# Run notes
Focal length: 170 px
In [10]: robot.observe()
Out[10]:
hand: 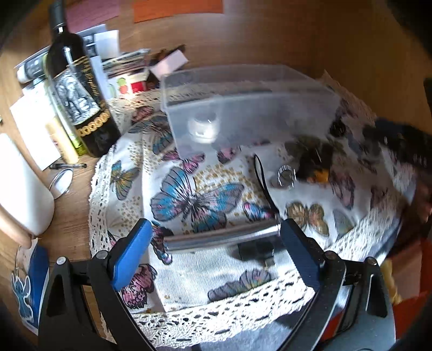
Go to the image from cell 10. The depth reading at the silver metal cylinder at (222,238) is 126 mm.
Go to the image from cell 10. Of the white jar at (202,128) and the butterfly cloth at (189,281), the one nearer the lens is the butterfly cloth.
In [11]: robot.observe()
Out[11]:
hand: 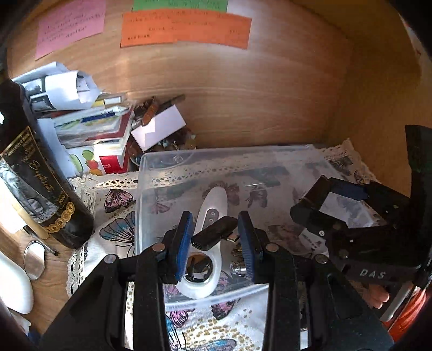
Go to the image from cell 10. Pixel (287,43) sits 340 mm from the camera.
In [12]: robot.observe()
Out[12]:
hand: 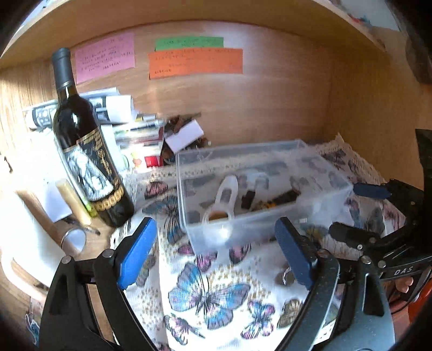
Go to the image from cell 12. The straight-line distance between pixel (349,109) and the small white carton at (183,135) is 464 mm.
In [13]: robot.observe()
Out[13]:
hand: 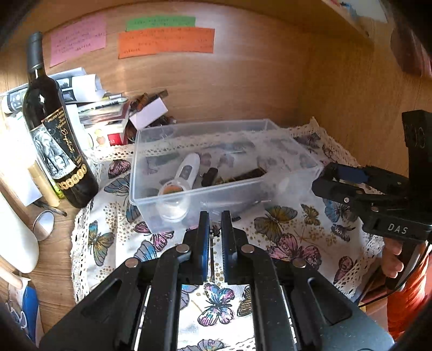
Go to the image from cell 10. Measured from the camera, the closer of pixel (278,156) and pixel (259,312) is pixel (259,312).
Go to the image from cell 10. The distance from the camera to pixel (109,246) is 127 mm.
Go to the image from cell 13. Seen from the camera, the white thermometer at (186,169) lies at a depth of 261 mm.
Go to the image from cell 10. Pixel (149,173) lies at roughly 187 mm from the camera.
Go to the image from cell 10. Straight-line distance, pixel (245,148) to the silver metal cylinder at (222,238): 124 mm.
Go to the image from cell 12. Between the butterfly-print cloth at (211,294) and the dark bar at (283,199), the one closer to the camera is the butterfly-print cloth.
